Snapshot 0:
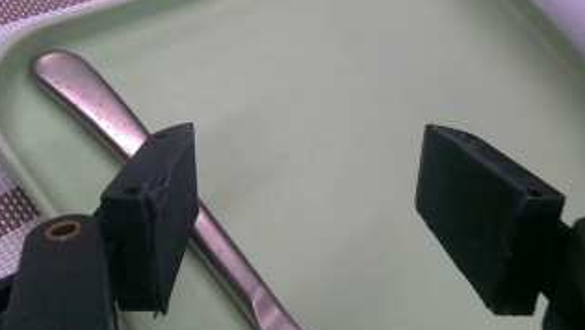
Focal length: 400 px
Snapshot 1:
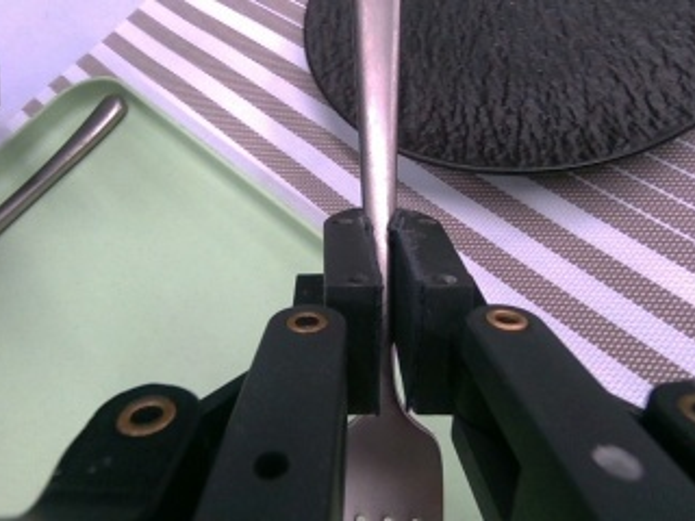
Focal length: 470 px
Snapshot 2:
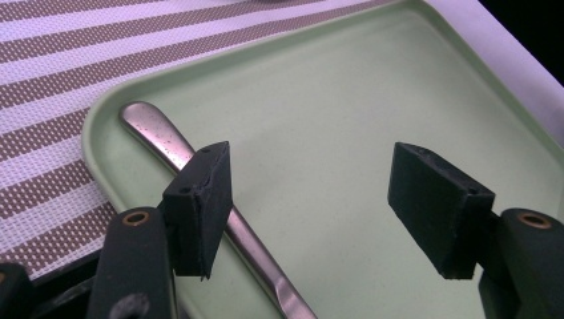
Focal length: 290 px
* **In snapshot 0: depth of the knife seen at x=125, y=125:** 0.134m
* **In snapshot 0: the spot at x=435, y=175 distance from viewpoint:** 0.100m
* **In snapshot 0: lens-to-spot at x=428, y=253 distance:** 0.183m
